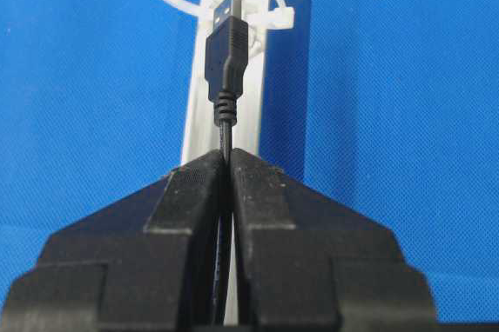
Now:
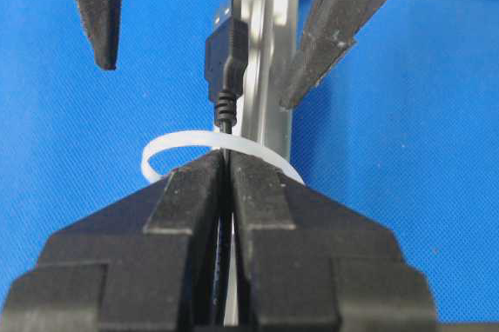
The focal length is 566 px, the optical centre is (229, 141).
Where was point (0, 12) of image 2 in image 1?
out of view
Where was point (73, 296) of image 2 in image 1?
on the gripper
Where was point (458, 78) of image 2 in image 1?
out of view
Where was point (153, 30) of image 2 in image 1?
out of view
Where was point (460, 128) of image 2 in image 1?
out of view
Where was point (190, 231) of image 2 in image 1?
on the gripper
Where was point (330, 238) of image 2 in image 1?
on the gripper
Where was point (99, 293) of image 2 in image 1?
on the gripper
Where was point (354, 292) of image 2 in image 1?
on the gripper
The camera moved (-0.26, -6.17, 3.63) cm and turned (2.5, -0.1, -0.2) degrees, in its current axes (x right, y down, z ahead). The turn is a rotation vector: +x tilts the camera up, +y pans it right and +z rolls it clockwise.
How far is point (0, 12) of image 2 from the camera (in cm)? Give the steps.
Match in image 1: out of view, so can't triangulate
Estimated depth ~ 26.0 cm
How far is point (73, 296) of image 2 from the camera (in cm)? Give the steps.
Match in image 1: it moves with the camera, so can't triangulate
Estimated depth ~ 7.6 cm
